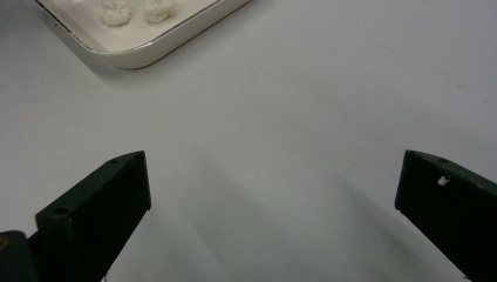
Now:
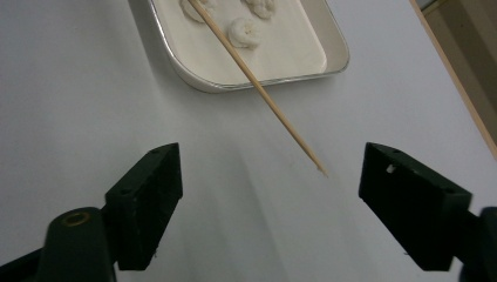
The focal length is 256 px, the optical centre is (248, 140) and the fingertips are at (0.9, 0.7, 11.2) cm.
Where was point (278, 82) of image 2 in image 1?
[202, 12]
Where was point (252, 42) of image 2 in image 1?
[166, 7]
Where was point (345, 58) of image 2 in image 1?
out of view
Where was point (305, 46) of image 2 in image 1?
out of view
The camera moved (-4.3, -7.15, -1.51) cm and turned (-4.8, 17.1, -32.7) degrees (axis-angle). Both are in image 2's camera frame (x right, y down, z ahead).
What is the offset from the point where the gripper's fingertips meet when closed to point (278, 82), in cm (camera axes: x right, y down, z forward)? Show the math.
In image 1: (202, 12)
Lens distortion: small
Without the rotation = (202, 12) rotated by (4.8, -17.1, 32.7) degrees = (212, -51)
Parallax in y = -51 − 82 = -133 px
Pixels from centre = -51 − 140 = -191 px
Depth = (focal length × move down − pixels from centre × move ahead) / parallax = (256 × (-7.15) − (-191) × (-1.51)) / (-133) = (-1830.4 − 288.41) / (-133) = -2118.81 / (-133) = 15.9 cm
Right of the camera = (x − centre x) × depth / focal length = (278 − 248) × 15.9 / 256 = 1.9 cm
Down from the camera = (y − centre y) × depth / focal length = (82 − 140) × 15.9 / 256 = -3.6 cm
From the fingertips = (right, down, depth) − fingertips = (1.9, -3.6, 15.9) − (0.9, 0.7, 11.2) = (1.0, -4.3, 4.7) cm
Between the fingers? no
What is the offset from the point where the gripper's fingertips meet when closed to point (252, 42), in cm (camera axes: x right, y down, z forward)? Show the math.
In image 1: (166, 7)
Lens distortion: small
Without the rotation = (166, 7) rotated by (4.8, -17.1, 32.7) degrees = (180, -87)
Parallax in y = -87 − 42 = -129 px
Pixels from centre = -87 − 140 = -227 px
Depth = (focal length × move down − pixels from centre × move ahead) / parallax = (256 × (-7.15) − (-227) × (-1.51)) / (-129) = (-1830.4 − 342.77) / (-129) = -2173.17 / (-129) = 16.8 cm
Right of the camera = (x − centre x) × depth / focal length = (252 − 248) × 16.8 / 256 = 0.3 cm
Down from the camera = (y − centre y) × depth / focal length = (42 − 140) × 16.8 / 256 = -6.4 cm
From the fingertips = (right, down, depth) − fingertips = (0.3, -6.4, 16.8) − (0.9, 0.7, 11.2) = (-0.6, -7.1, 5.6) cm
Between the fingers? no
